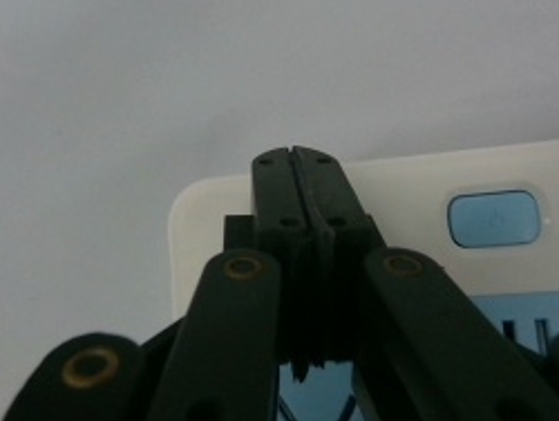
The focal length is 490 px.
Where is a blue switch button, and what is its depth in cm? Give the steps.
Location: (495, 218)
Opposite edges: (448, 219), (539, 219)
Size in the image = 539 - 448 = 91 px
Actual size ≈ 1.9 cm
Distance from the camera = focal length * actual size / size in the image = 490 * 1.9 / 91 = 10.2 cm
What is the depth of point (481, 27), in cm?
13.8
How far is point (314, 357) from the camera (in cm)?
8.0
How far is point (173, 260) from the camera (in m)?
0.119
